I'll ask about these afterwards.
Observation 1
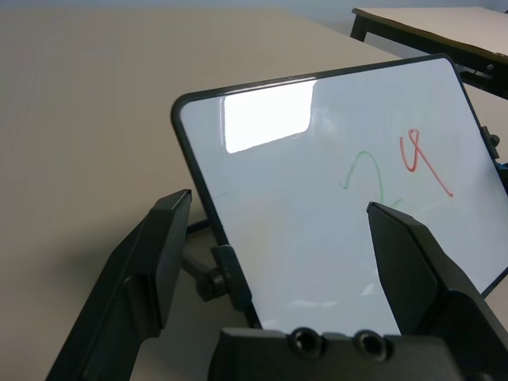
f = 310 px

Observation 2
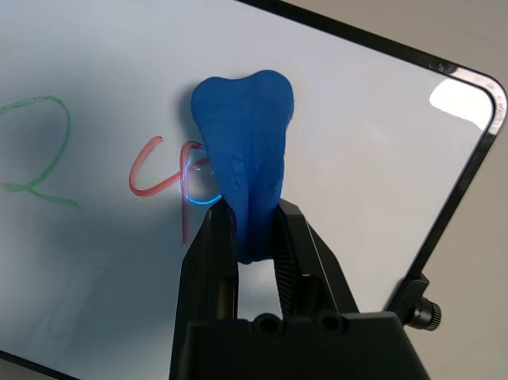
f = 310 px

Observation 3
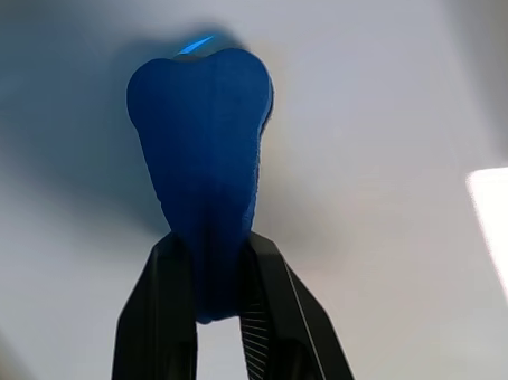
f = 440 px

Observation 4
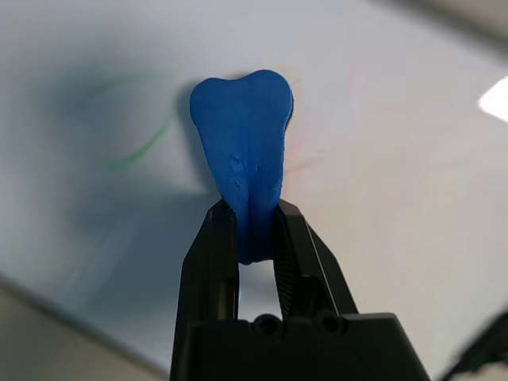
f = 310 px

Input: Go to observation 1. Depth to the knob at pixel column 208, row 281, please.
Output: The camera is 10.7 cm from the knob at pixel column 208, row 281.
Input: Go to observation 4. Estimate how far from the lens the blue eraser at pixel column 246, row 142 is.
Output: 12.1 cm from the camera.
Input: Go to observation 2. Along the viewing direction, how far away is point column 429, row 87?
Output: About 15.6 cm from the camera.
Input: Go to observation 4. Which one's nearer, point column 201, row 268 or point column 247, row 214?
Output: point column 201, row 268
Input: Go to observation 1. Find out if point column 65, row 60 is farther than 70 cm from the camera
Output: no
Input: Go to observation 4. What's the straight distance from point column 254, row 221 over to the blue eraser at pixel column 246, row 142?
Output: Approximately 3.1 cm.
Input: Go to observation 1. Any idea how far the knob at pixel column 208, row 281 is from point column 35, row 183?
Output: Close to 15.8 cm.
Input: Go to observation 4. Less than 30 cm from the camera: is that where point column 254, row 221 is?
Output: yes
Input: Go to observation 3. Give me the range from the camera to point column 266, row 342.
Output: Roughly 9.2 cm.
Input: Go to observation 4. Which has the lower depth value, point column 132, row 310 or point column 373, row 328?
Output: Point column 373, row 328.
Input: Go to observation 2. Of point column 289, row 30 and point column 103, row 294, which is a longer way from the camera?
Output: That would be point column 103, row 294.
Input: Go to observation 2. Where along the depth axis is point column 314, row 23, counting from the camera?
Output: 15.3 cm from the camera.
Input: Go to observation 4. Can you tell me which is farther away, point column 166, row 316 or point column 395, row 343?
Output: Farther: point column 166, row 316
